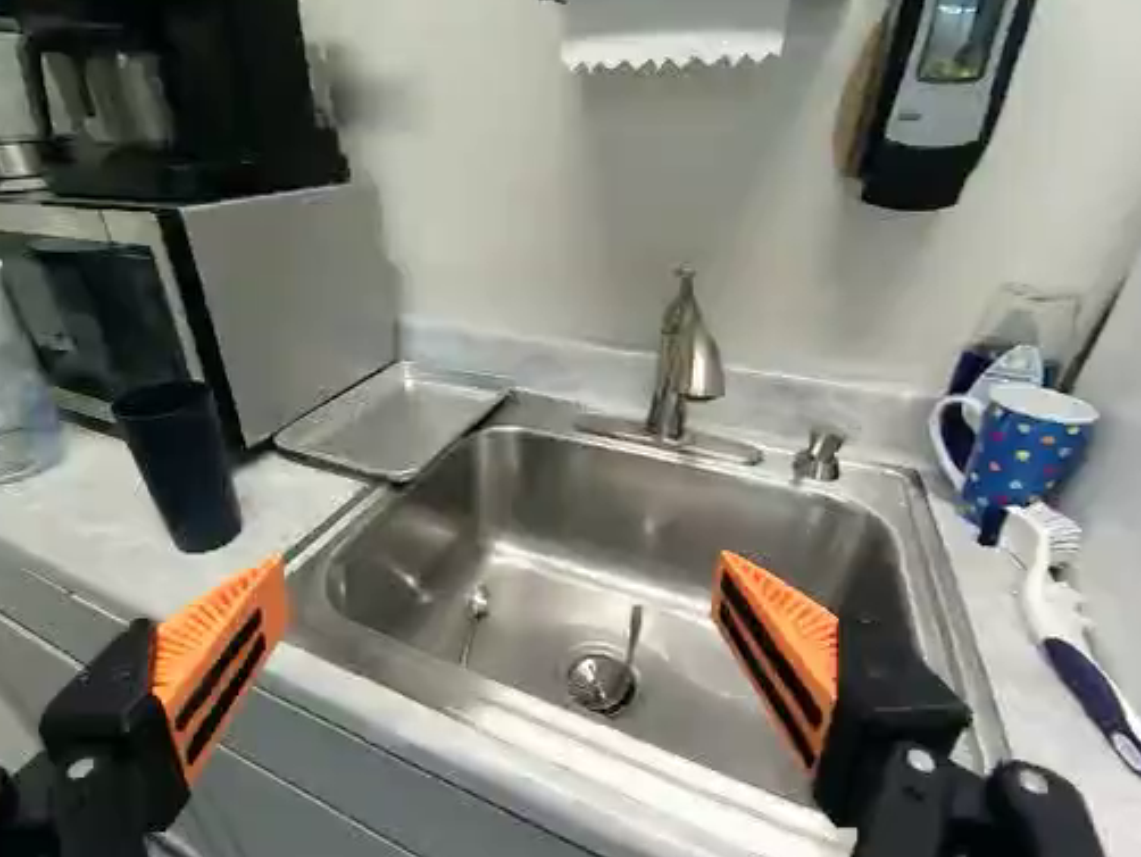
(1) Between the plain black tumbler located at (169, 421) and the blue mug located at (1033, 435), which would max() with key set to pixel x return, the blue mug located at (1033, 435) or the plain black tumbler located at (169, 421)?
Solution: The blue mug
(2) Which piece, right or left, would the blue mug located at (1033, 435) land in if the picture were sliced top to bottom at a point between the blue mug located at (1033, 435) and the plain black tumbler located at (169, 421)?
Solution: Right
